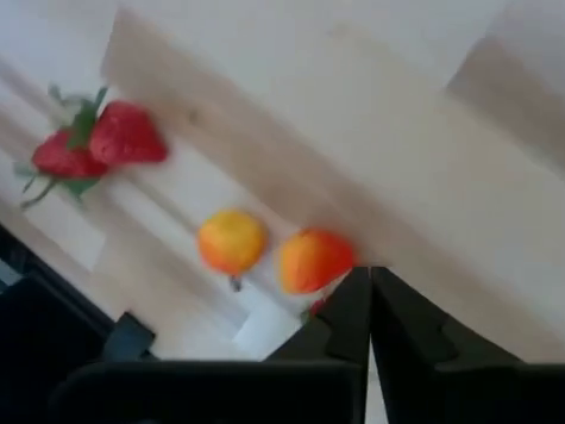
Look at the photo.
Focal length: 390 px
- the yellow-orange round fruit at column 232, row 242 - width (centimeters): 3.1
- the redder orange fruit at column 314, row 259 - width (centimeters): 3.6
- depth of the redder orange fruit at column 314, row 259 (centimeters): 16.8
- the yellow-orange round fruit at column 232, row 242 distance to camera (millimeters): 181
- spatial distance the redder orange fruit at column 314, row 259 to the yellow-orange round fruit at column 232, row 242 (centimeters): 4.2
